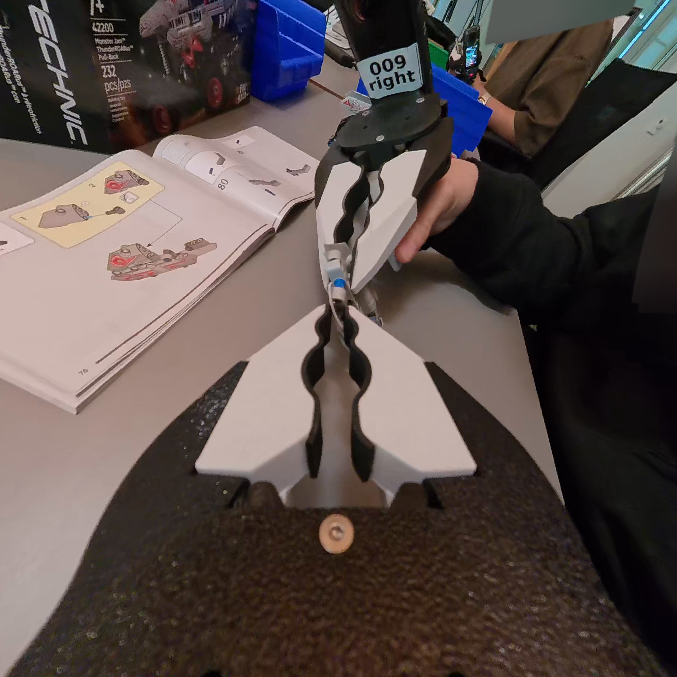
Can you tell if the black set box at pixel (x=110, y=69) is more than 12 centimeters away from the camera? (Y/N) Y
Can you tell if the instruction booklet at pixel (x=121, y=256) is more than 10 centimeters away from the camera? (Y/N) Y
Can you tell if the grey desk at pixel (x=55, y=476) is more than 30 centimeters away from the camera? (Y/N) N
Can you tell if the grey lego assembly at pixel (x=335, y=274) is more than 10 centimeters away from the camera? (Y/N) Y
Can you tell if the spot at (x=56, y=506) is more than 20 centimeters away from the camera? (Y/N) N
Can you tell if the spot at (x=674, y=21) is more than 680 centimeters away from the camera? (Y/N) N
